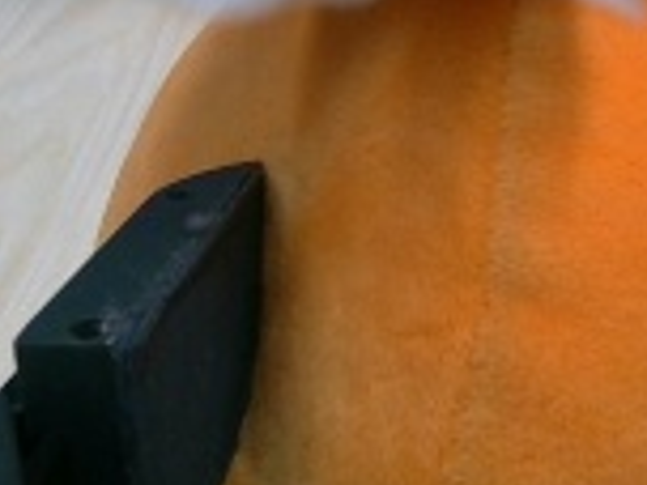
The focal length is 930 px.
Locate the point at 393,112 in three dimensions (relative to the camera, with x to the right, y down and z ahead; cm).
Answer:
(0.7, -1.2, 8.5)

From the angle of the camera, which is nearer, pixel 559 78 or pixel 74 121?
pixel 559 78

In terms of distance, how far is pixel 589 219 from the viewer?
74 millimetres

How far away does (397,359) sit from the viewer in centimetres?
7.7

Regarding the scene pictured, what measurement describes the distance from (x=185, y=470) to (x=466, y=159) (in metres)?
0.033

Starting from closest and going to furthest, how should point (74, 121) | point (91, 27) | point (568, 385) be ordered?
point (568, 385) → point (74, 121) → point (91, 27)

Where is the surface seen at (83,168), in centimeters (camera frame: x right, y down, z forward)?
(-5.8, -1.9, 24.3)

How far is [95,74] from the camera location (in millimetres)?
262

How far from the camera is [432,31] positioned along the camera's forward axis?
92 millimetres

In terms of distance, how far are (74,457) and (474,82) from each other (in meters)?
0.047

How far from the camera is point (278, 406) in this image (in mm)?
82

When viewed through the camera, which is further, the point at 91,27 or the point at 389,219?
the point at 91,27

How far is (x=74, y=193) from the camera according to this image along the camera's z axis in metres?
0.238

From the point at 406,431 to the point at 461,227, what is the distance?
17mm

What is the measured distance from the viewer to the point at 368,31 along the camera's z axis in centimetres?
9.5

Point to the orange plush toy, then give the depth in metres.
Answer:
[525, 355], 0.073 metres

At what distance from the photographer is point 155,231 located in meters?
0.079

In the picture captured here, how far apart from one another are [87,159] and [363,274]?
0.577 ft
